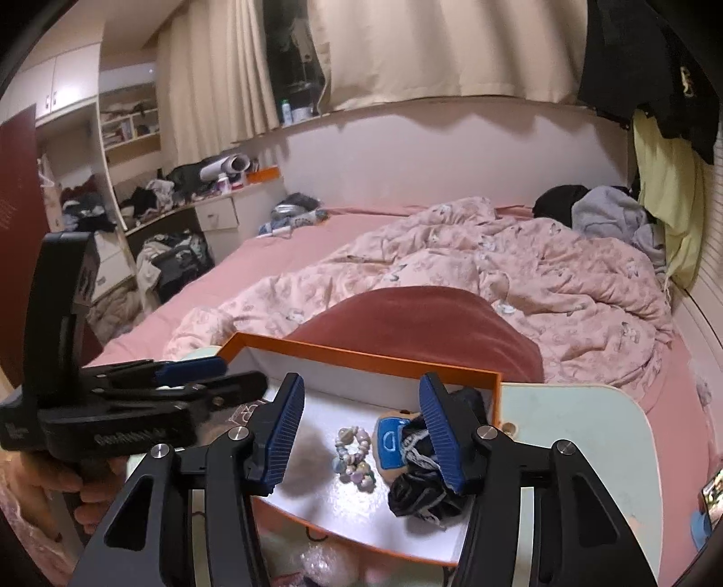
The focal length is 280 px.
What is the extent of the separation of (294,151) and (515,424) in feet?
5.810

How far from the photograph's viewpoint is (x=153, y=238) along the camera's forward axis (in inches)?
64.32

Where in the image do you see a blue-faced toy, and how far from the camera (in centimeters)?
(390, 440), 18.6 centimeters

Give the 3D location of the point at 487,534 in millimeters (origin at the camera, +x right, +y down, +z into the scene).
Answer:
(26, 47, 39)

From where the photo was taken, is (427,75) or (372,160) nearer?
(427,75)

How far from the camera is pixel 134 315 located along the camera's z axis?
5.208 ft

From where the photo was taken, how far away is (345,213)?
5.098 feet

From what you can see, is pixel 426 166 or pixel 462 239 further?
pixel 426 166

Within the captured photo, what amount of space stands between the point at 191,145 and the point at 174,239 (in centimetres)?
78.0

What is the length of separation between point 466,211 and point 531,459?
3.753ft

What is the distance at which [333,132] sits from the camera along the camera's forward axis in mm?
1343

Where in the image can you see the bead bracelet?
(355, 456)

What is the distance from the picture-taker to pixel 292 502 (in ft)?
0.568

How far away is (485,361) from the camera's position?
28.0 cm

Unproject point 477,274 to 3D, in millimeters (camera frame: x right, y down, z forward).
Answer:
(275, -82, 617)

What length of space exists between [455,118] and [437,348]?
1.249 metres

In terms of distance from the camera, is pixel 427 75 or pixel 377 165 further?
pixel 377 165

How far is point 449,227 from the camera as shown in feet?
3.187

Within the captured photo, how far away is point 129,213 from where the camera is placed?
1.535 m
